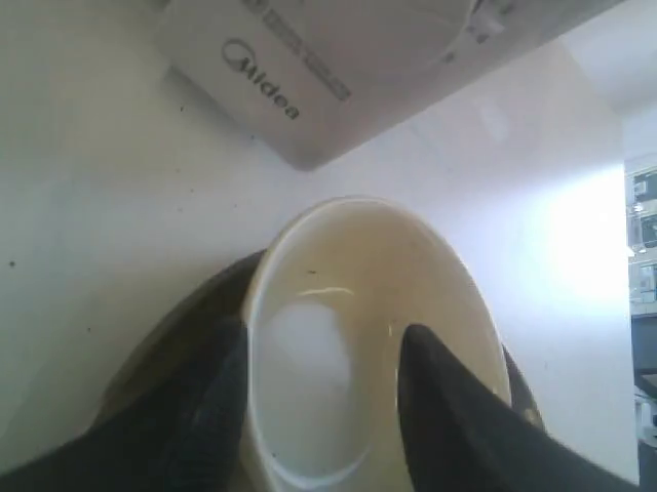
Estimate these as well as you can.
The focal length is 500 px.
the cream bowl at (x=359, y=267) left/right of gripper: right
sideways move to the tray at (x=169, y=350) (centimetres; use signs: + is right): -5.3
axial distance tip to the tray at (x=169, y=350) (centimetres): 4.7
